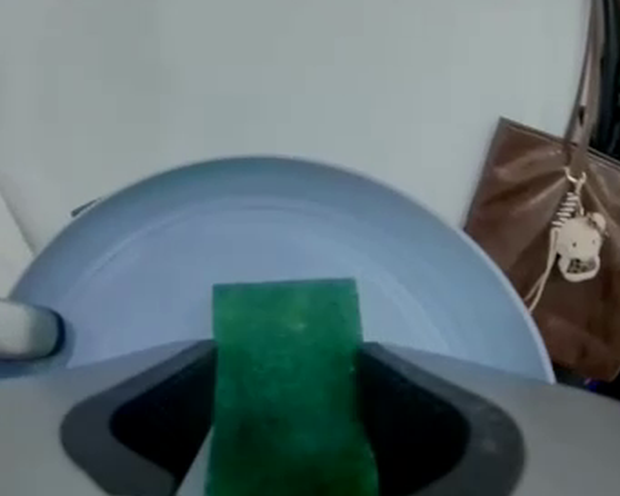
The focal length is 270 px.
Estimate, in the real 3D scene, the distance from the surface at (x=379, y=129) to the surface at (x=62, y=211). Use centimeters. Reply in plain English.

A straight line from the surface at (x=379, y=129) to the surface at (x=62, y=211) would be 51.7 cm long.

The surface at (x=280, y=318) and the surface at (x=530, y=178): which is further from the camera? Reply in plain English.

Of the pair the surface at (x=280, y=318) and the surface at (x=530, y=178), the one farther out is the surface at (x=530, y=178).

From the surface at (x=530, y=178), how far is the surface at (x=308, y=340)? Use centimeters. Reply in plain English.

A string stretched from the surface at (x=530, y=178) to the surface at (x=308, y=340) would measure 34.5 cm.

the depth at the surface at (x=62, y=211)? Use centimeters. Reply in plain English.

The surface at (x=62, y=211) sits 36.0 cm from the camera.

